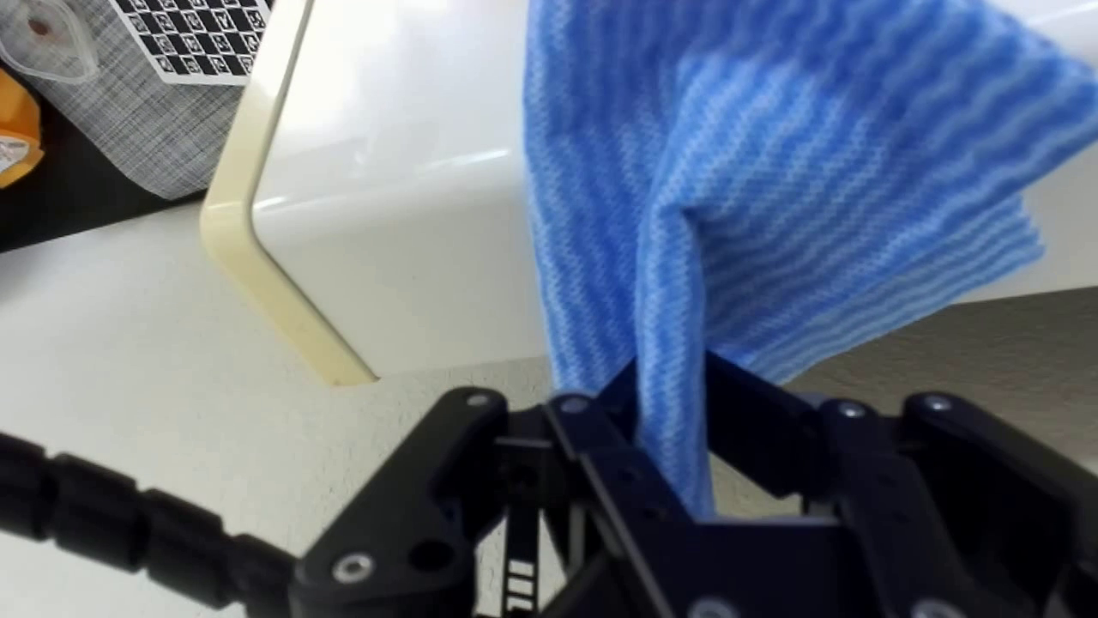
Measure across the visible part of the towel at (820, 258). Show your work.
True size ≈ 11.8 cm
Endpoints: (536, 258), (1038, 258)
Apparent size = 1038 − 536 = 502 px
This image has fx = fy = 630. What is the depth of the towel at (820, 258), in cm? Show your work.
Depth = focal length × true size / apparent size = 630 × 11.8 / 502 = 14.8 cm
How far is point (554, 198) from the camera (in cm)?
14.6
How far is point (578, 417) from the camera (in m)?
0.122
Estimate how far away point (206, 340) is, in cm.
57.3
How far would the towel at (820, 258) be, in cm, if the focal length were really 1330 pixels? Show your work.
Depth = focal length × true size / apparent size = 1330 × 11.8 / 502 = 31.3 cm
